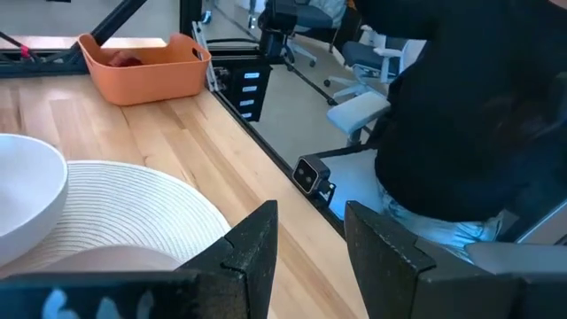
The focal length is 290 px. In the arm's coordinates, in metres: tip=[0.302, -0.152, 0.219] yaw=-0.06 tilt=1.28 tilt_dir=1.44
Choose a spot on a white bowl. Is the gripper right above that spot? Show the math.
White bowl: at (34, 174)
Going straight down, the gripper lands: below the picture
Gap right in the picture ≈ -0.251 m
Gap up in the picture ≈ 0.163 m
Picture right, in the arm's axes = (cos(yaw), sin(yaw)) = (cos(-0.06), sin(-0.06)) = (0.998, -0.060)
Picture up, in the arm's axes = (-sin(yaw), cos(yaw)) = (0.060, 0.998)
Move = gap right × picture right + gap up × picture up = -0.251 × (0.998, -0.060) + 0.163 × (0.060, 0.998) = (-0.241, 0.178) m
Goal = tip + move = (0.302, -0.152) + (-0.241, 0.178) = (0.061, 0.026) m
Distance to move = √((-0.241)² + 0.178²) = 0.300 m
Lined up (within 0.02 m)? 0.300 ≥ 0.02, so no
